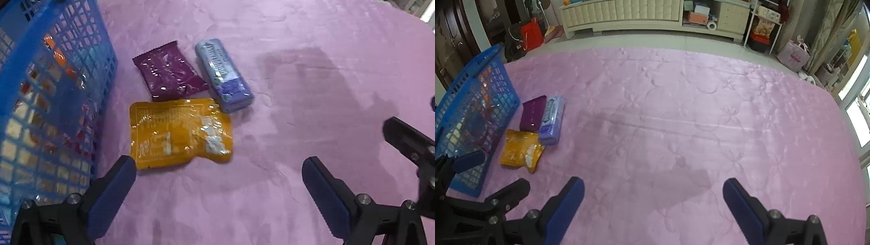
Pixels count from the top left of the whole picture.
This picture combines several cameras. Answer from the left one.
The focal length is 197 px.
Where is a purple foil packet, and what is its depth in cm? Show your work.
Position in the image: (169, 73)
Endpoints: (146, 85), (190, 63)
Span in the image = sqrt((190 - 146)^2 + (85 - 63)^2) = 49 px
Real span ≈ 4.8 cm
Depth = focal length * real span / span in the image = 197 * 4.8 / 49 = 19.3 cm
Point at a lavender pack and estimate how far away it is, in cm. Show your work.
Position in the image: (223, 76)
Endpoints: (207, 83), (235, 66)
Span in the image = sqrt((235 - 207)^2 + (83 - 66)^2) = 33 px
Real span ≈ 2.9 cm
Depth = focal length * real span / span in the image = 197 * 2.9 / 33 = 17.3 cm
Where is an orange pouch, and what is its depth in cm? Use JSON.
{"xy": [180, 132], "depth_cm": 15.6}
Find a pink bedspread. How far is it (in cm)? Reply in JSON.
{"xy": [295, 38], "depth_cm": 22.4}
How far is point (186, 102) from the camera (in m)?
0.170
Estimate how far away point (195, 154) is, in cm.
15.1
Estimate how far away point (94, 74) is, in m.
0.140
